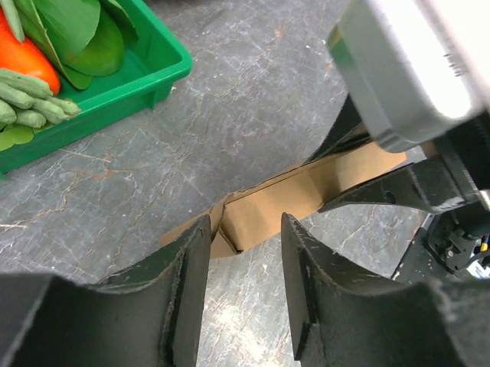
Input: How far from the tips of my gripper is the green crate located at column 157, row 60?
(a) 15.7 inches (b) 10.3 inches
Output: (b)
Input: If the gripper were to line up with the carrot located at column 23, row 57, would it shift left or right?
(a) left (b) right
Output: (a)
Input: Project the fingertip-to-carrot located at column 23, row 57 vector onto the approach axis: how long is it?
(a) 6.7 inches (b) 11.0 inches (c) 18.1 inches (d) 29.8 inches
Output: (a)
